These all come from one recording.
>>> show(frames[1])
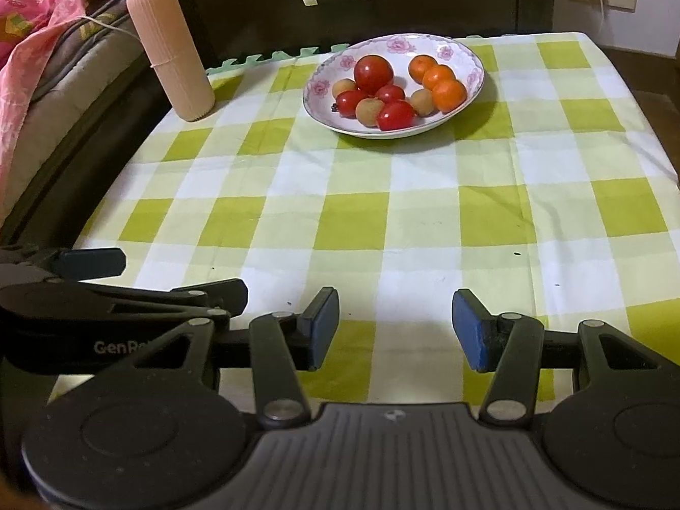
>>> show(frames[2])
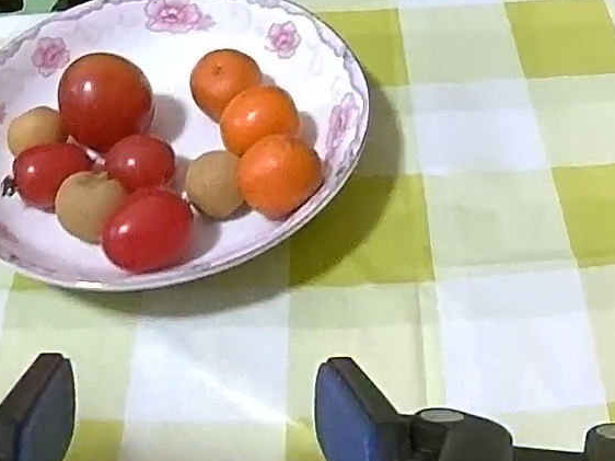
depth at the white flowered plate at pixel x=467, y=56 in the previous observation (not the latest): 0.38m
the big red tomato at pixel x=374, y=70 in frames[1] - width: 0.04m
